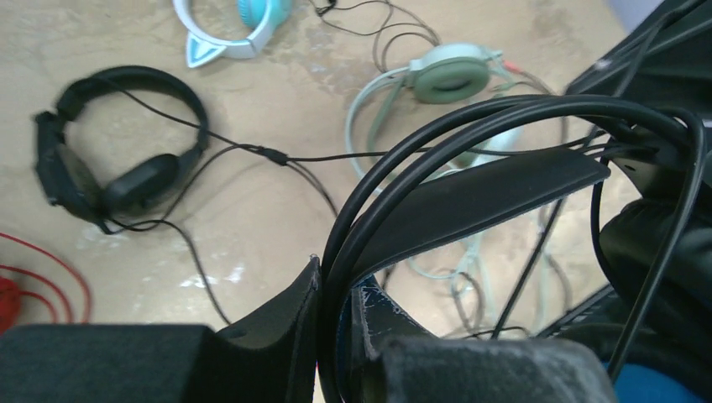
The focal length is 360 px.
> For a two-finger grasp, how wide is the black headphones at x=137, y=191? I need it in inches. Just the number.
7.2
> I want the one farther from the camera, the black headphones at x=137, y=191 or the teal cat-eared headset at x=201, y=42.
teal cat-eared headset
